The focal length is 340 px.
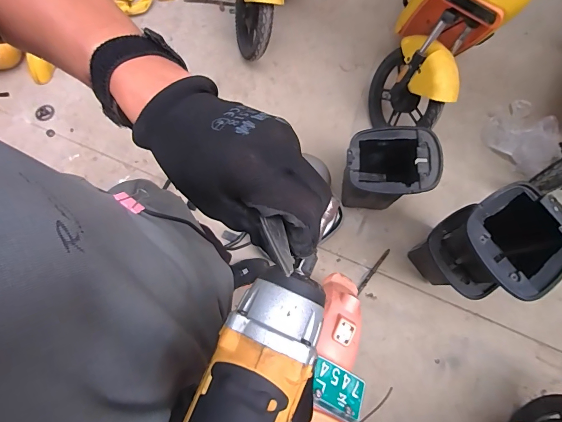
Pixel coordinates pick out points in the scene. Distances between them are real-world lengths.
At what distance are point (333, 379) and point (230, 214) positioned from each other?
0.731 metres

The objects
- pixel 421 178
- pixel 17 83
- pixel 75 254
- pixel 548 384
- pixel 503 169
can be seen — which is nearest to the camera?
pixel 75 254

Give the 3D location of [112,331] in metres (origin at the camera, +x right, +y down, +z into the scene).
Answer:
(-0.123, 0.088, 0.249)

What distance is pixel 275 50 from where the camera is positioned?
175.2 centimetres

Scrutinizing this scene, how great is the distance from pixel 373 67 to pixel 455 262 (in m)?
1.127

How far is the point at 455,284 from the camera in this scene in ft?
3.425

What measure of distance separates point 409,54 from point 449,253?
771 mm

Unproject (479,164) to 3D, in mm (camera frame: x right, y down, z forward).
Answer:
(938, -222, 1565)

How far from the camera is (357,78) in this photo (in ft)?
5.603

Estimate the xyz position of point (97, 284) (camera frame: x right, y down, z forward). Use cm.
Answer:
(-12.5, 5.0, 23.2)

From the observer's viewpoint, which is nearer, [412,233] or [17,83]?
[412,233]

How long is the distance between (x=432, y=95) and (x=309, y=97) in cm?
62.0

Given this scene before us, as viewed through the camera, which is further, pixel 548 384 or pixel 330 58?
pixel 330 58

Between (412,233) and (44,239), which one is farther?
(412,233)

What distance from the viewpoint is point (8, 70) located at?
165.1 cm

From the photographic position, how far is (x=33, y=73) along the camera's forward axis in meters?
1.668

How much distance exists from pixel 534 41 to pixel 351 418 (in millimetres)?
2043

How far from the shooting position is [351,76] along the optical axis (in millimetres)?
1708

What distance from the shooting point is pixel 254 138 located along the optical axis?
18.3cm

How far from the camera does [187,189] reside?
20.9cm

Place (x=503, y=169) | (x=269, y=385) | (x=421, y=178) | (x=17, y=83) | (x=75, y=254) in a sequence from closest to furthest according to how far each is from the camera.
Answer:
(x=269, y=385)
(x=75, y=254)
(x=421, y=178)
(x=503, y=169)
(x=17, y=83)

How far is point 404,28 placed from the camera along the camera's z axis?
54.34 inches
